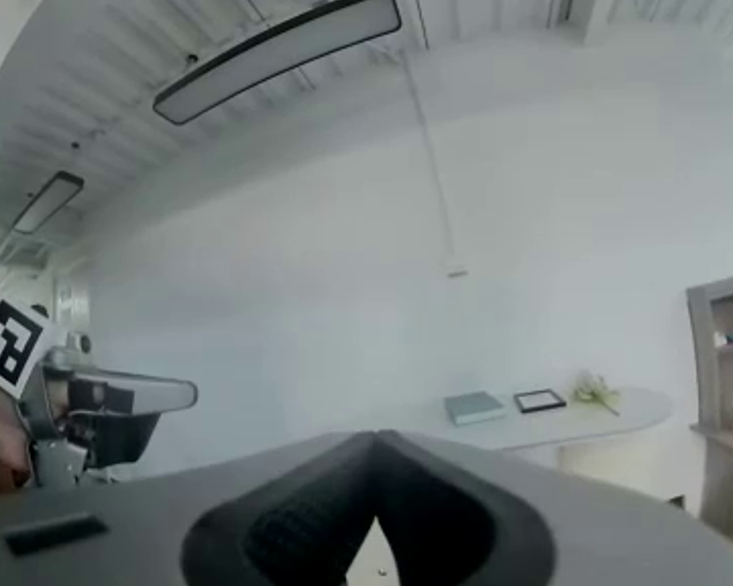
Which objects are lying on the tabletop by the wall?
A grey-blue box-like object, a black-framed rectangle and a bunch of pale flowers are lying on it.

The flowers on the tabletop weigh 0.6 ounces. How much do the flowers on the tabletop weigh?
The flowers weigh 0.6 ounces.

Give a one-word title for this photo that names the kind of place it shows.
Room

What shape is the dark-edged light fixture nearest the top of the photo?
It is a long rectangle with rounded corners that looks slightly curved.

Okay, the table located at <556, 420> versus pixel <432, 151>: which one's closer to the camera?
the table located at <556, 420>

